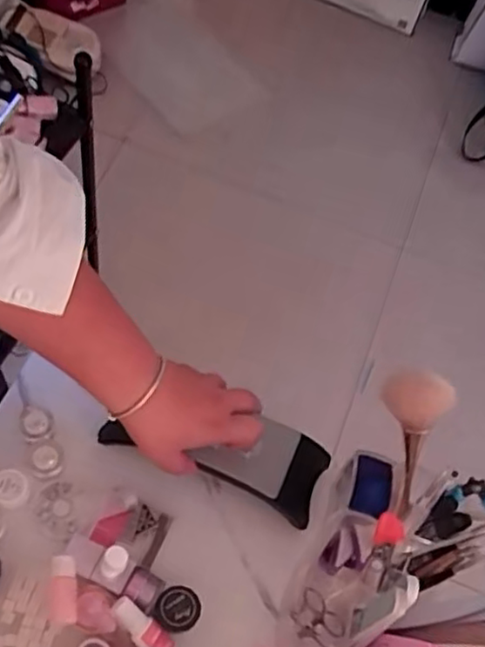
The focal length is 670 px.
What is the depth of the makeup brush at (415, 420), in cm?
57.4
